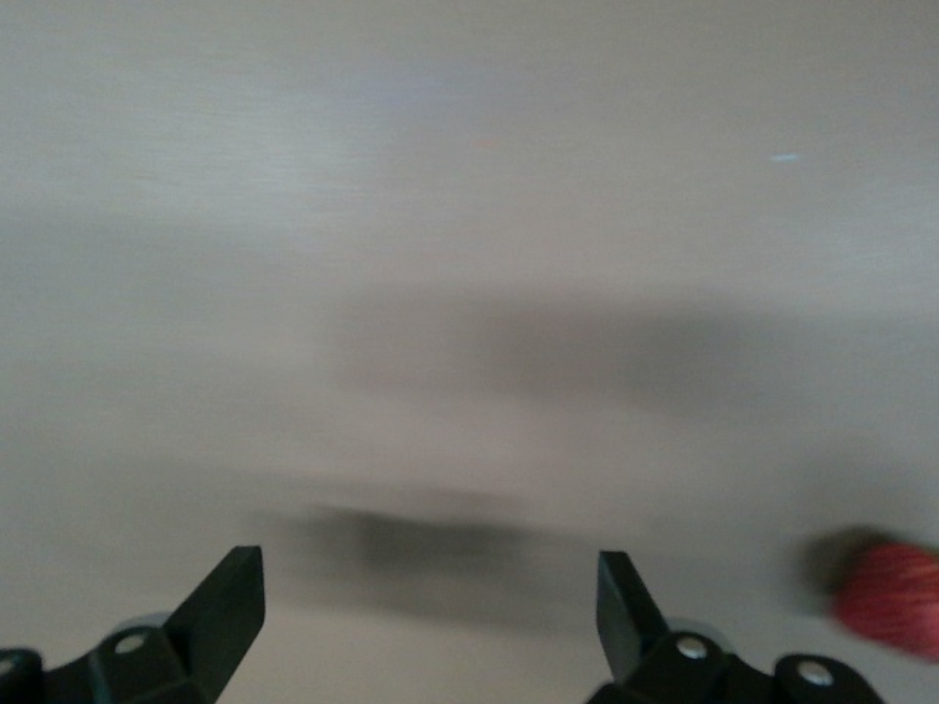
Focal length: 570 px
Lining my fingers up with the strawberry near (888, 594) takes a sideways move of 0.132 meters right.
